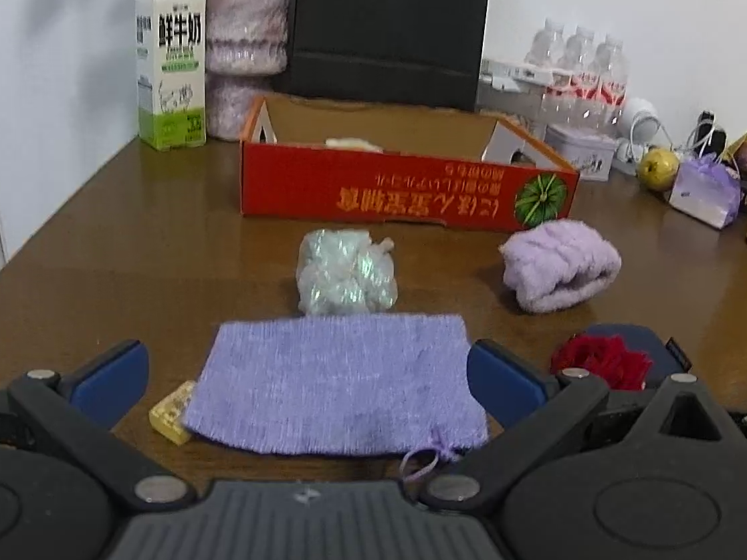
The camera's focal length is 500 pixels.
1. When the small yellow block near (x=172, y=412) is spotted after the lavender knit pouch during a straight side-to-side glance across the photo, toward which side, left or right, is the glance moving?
left
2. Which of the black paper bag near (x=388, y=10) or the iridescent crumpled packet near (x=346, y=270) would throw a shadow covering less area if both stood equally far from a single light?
the iridescent crumpled packet
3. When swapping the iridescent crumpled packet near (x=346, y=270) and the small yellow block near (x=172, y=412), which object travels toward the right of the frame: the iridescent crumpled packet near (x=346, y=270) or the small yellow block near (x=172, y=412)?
the small yellow block
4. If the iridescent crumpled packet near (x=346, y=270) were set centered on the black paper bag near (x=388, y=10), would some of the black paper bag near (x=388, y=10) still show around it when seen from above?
yes
